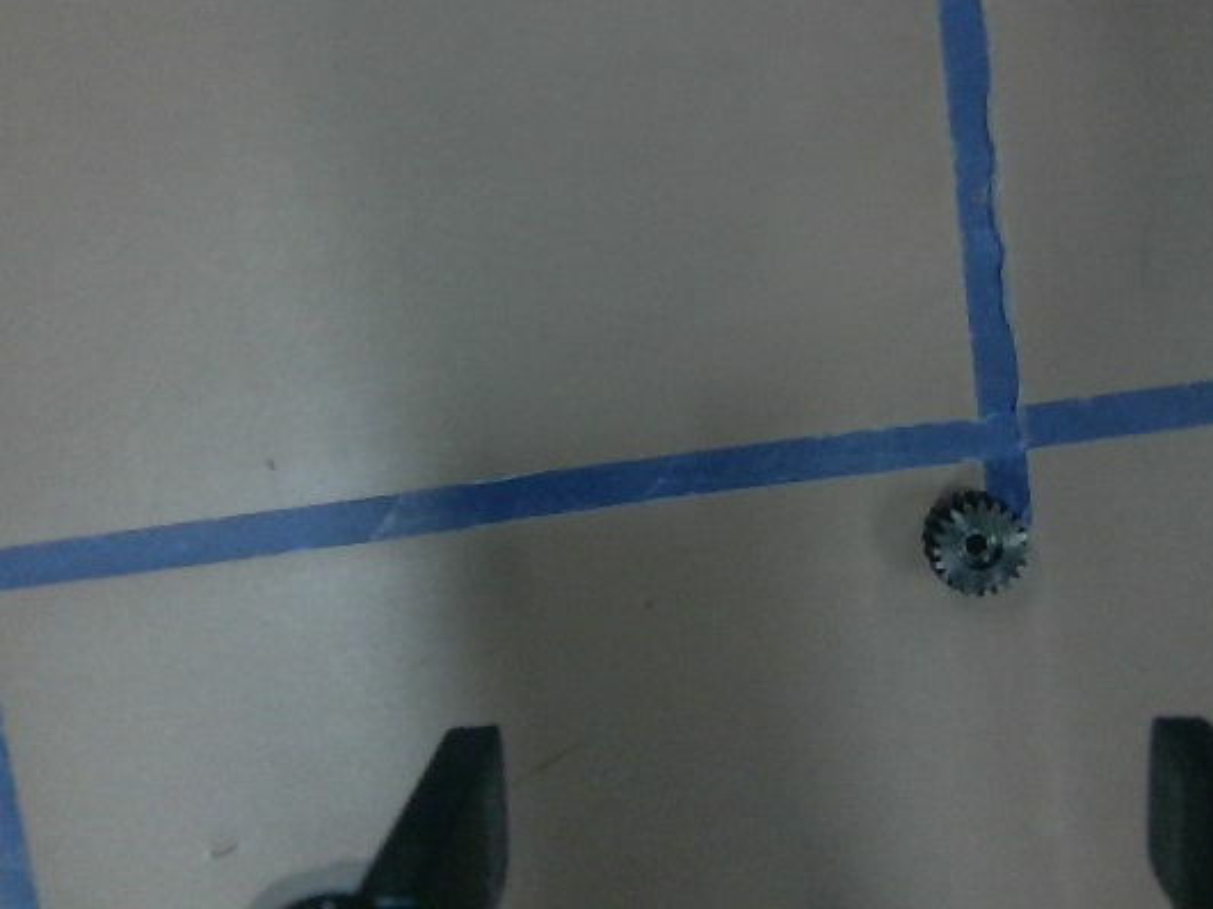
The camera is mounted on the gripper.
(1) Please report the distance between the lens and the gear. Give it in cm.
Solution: 23.3
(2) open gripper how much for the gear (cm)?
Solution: 2.1
